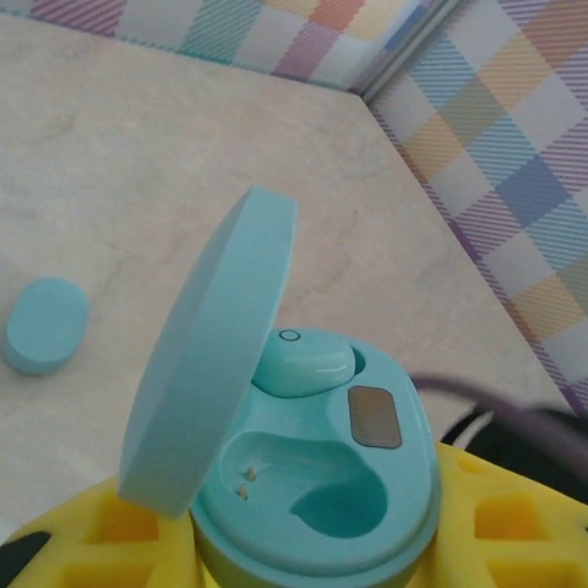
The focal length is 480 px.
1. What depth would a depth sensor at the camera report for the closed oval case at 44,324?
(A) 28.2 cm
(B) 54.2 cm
A
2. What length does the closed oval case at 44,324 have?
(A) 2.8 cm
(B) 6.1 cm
B
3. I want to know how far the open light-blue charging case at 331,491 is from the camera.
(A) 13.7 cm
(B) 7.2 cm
B
